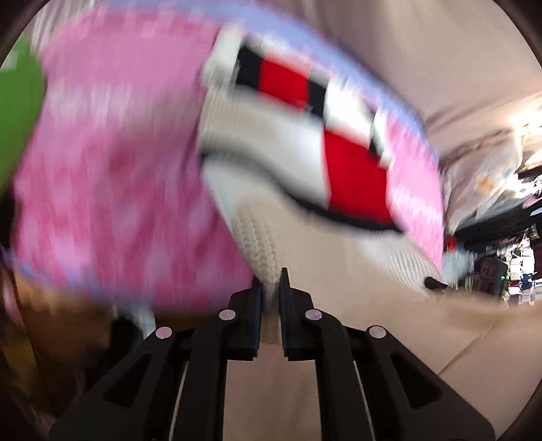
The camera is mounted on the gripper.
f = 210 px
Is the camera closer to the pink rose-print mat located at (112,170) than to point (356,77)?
Yes.
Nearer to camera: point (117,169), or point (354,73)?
point (117,169)
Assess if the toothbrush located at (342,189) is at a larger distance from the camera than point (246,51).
Can't see any toothbrush.
